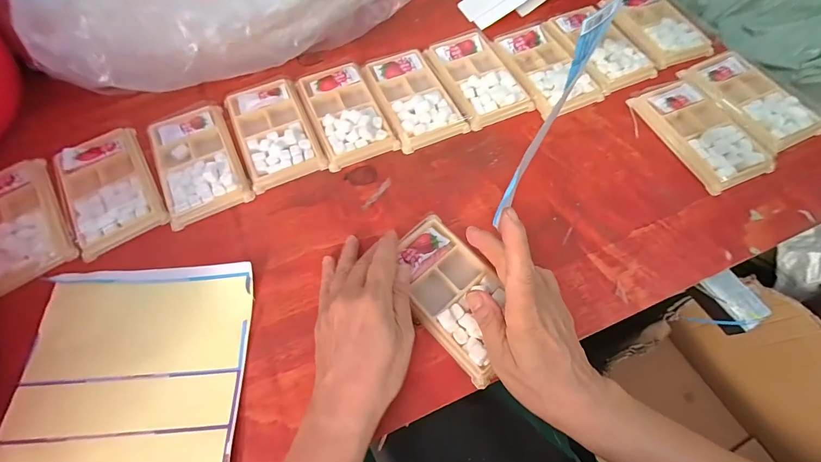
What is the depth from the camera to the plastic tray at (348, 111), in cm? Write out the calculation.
Edges: (329, 69), (366, 159)
Actual size parallel to the image plane ≈ 10.9 cm
Size in the image = √((366 - 329)² + (159 - 69)²) = 97 px
Focal length ≈ 360 px
Depth = focal length × actual size / size in the image = 360 × 10.9 / 97 = 40.5 cm
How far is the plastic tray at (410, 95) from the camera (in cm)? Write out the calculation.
Edges: (393, 55), (436, 142)
Actual size parallel to the image plane ≈ 11.2 cm
Size in the image = √((436 - 393)² + (142 - 55)²) = 97 px
Depth = focal length × actual size / size in the image = 360 × 11.2 / 97 = 41.6 cm
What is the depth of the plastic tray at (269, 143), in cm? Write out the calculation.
Edges: (256, 86), (292, 180)
Actual size parallel to the image plane ≈ 11.0 cm
Size in the image = √((292 - 256)² + (180 - 86)²) = 101 px
Depth = focal length × actual size / size in the image = 360 × 11.0 / 101 = 39.2 cm
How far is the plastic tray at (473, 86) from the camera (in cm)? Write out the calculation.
Edges: (452, 38), (505, 119)
Actual size parallel to the image plane ≈ 11.3 cm
Size in the image = √((505 - 452)² + (119 - 38)²) = 97 px
Depth = focal length × actual size / size in the image = 360 × 11.3 / 97 = 41.9 cm
